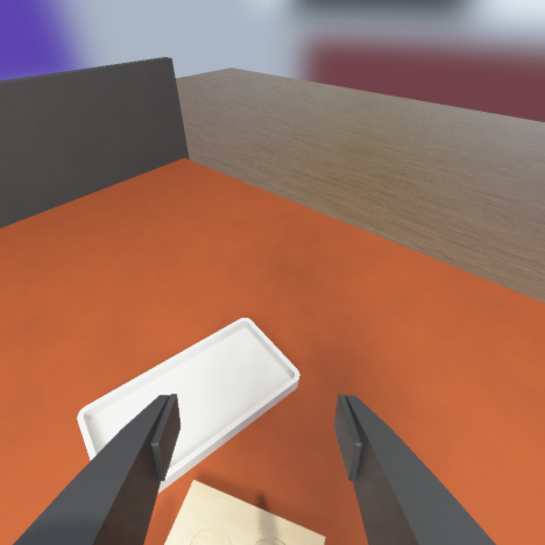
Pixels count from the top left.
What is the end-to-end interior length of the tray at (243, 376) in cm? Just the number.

16.1

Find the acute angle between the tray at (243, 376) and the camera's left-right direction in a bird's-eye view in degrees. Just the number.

39

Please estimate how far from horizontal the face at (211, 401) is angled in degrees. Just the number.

0

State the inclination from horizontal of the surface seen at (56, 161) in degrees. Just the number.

90

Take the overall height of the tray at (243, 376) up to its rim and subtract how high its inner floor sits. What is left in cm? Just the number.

1.1

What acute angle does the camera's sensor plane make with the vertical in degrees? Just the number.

42

